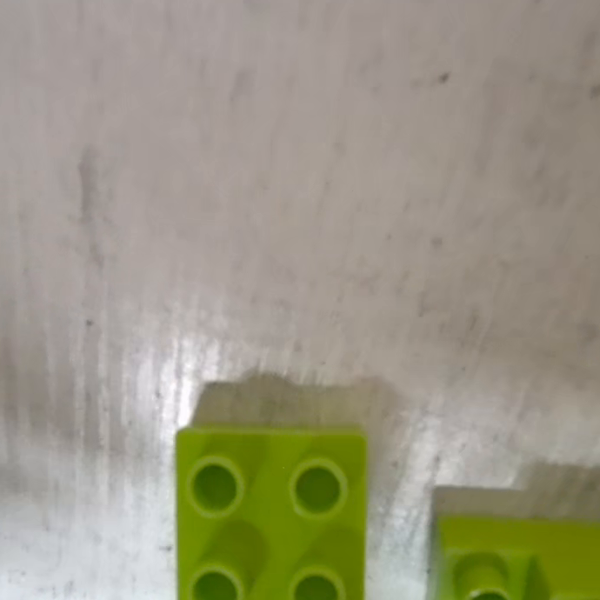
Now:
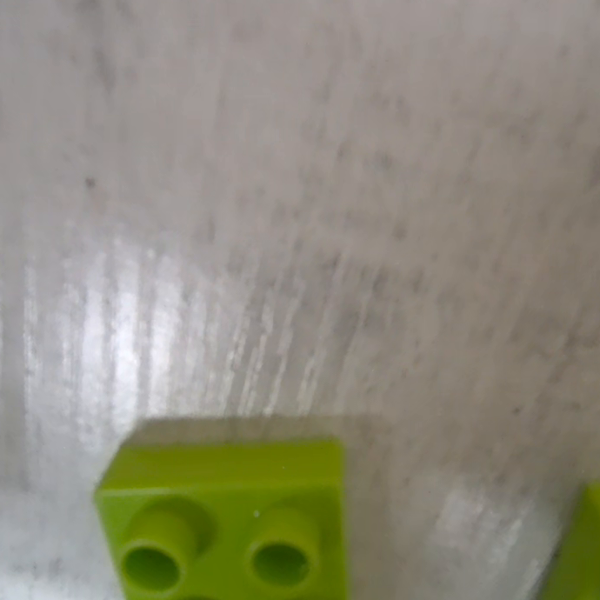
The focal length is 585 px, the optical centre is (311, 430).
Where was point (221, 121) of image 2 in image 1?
[174, 286]
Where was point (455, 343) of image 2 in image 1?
[344, 419]
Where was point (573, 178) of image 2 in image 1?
[408, 312]
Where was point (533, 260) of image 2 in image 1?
[389, 363]
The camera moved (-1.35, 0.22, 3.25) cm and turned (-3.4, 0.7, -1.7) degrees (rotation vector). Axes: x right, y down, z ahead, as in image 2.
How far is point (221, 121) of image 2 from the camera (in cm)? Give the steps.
In image 1: (174, 286)
Lens distortion: small, but non-square pixels can throw off triangulation
Estimated depth ≈ 6.3 cm
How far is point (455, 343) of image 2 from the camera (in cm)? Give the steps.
In image 1: (344, 419)
Lens distortion: small
With the camera's turn undone = (344, 419) rotated by (3.4, -0.7, 1.7) degrees = (338, 385)
Shift in x = 338 − 455 = -117 px
Pixels from centre = 338 − 311 = 27 px
Depth = (focal length × move right − pixels from centre × move ahead) / shift = (585 × (-1.35) − 27 × 3.25) / (-117) = (-789.75 − 87.75) / (-117) = -877.5 / (-117) = 7.5 cm
